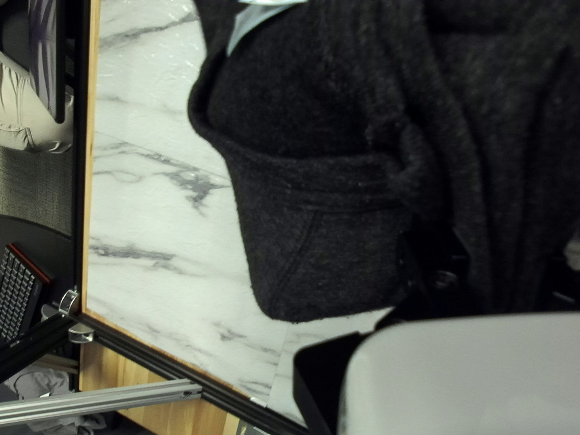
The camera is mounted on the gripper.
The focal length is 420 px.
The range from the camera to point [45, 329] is 23.5 in.
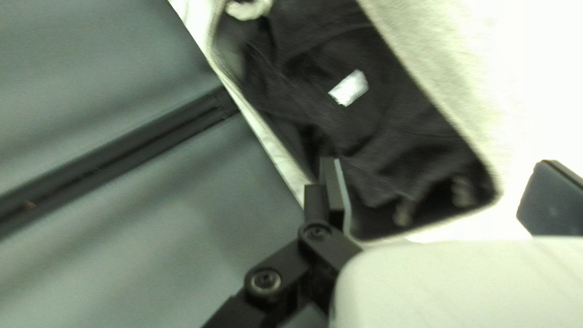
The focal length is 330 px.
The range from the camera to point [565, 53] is 11.1 in.
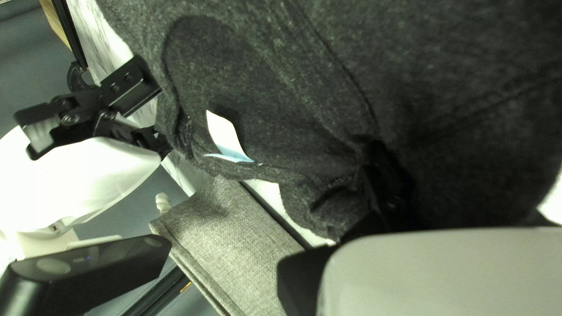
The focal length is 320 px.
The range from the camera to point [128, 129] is 11.4 in.
